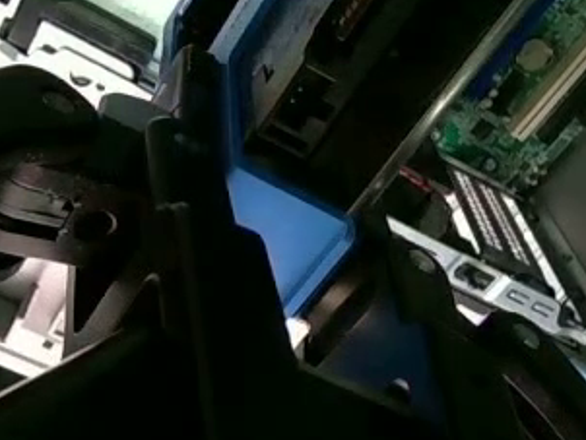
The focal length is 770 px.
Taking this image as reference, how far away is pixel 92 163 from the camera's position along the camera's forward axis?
106mm

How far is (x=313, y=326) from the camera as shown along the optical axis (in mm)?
134

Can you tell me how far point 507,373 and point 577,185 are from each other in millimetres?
399

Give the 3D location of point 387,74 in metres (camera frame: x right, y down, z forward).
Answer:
(0.016, -0.025, 0.131)

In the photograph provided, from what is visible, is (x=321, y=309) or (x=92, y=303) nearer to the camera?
(x=92, y=303)

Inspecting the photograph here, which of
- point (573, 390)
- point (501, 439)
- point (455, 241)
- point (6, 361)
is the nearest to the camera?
point (501, 439)

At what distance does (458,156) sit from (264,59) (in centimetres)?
38.1

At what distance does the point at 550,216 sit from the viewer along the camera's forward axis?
502 mm

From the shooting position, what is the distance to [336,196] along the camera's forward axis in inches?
5.47

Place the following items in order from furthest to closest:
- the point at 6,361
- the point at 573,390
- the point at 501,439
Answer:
the point at 6,361 → the point at 573,390 → the point at 501,439

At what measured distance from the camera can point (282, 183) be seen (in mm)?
133

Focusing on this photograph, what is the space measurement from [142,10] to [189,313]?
0.248m

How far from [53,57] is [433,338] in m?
0.240

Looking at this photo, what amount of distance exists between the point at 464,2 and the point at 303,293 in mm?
56

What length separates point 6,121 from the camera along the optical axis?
0.312ft

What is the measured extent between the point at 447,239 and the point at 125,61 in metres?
0.170

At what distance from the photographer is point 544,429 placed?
11.6 centimetres

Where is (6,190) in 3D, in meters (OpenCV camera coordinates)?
(-0.039, -0.004, 0.100)

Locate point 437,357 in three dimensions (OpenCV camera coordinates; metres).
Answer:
(0.018, 0.018, 0.102)

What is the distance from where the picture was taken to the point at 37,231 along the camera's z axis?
10.4 centimetres

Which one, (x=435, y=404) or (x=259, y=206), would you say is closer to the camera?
(x=435, y=404)

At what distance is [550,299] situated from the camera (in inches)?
14.98

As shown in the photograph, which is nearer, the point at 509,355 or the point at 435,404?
the point at 435,404
